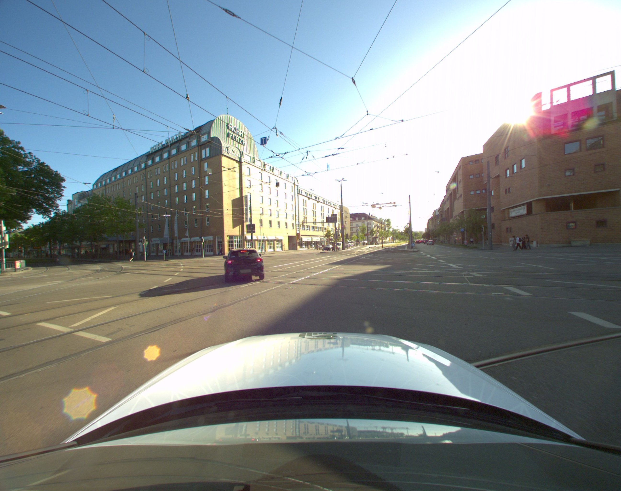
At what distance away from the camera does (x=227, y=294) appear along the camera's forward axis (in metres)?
6.96

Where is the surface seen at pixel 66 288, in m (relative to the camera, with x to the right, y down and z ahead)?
(-9.01, 1.57, 8.42)

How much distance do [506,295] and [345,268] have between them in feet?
25.2

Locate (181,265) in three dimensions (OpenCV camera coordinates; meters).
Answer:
(-9.43, 1.53, 16.43)

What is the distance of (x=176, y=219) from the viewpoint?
44.4m

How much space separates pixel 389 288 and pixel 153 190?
67.6m

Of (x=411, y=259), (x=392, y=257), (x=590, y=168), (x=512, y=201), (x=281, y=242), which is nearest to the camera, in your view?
(x=411, y=259)

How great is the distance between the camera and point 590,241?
92.6 ft

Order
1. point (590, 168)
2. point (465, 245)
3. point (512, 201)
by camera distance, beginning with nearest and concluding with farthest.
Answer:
point (590, 168), point (512, 201), point (465, 245)

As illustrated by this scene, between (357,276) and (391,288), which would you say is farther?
(357,276)

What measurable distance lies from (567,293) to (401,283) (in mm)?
4007

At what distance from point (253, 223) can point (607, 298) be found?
4506cm

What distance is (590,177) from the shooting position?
2811cm

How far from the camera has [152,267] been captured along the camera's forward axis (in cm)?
1615

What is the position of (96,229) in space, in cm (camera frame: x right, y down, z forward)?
(-4029, -270, 4293)

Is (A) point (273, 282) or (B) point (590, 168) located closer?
(A) point (273, 282)

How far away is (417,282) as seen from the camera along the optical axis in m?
8.00

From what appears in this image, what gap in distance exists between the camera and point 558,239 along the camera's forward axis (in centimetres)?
2987

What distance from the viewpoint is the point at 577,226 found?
28870 mm

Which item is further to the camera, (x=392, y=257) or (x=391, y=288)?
(x=392, y=257)

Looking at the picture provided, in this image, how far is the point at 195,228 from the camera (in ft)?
161

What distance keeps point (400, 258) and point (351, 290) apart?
42.6 feet

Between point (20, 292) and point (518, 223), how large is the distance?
51.2 metres
